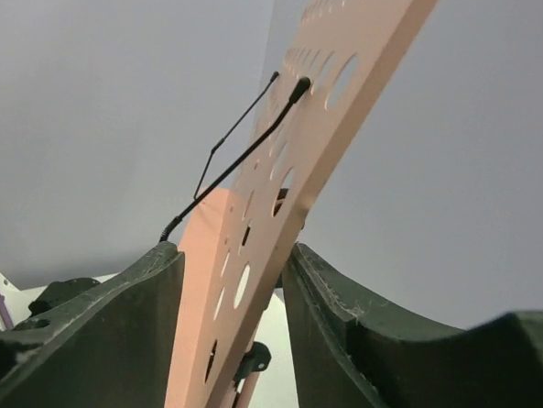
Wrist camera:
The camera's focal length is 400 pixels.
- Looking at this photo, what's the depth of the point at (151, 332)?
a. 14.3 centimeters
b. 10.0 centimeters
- b. 10.0 centimeters
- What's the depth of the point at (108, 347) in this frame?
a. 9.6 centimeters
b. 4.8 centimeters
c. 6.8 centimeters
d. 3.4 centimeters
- c. 6.8 centimeters
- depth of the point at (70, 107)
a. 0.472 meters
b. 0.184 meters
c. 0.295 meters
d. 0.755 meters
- d. 0.755 meters
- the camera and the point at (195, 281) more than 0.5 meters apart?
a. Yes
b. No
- b. No
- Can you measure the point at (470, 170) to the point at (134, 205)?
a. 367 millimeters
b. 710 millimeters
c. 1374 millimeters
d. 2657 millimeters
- b. 710 millimeters
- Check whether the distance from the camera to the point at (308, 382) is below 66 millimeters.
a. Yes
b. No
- b. No
